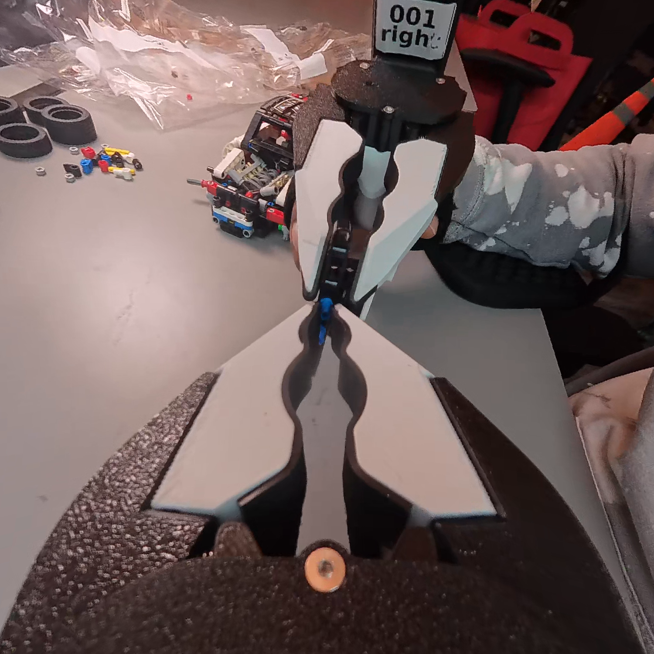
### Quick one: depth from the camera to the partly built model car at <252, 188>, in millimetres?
I'd estimate 335 mm.

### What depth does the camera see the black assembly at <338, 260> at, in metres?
Close to 0.148 m.

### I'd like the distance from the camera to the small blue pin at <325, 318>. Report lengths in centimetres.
The camera is 12.9 cm from the small blue pin at <325, 318>.

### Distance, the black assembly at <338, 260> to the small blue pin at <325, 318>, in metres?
Straight line: 0.032 m.

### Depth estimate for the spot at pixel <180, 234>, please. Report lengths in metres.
Roughly 0.319 m.

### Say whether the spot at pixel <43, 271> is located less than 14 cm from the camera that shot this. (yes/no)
No.

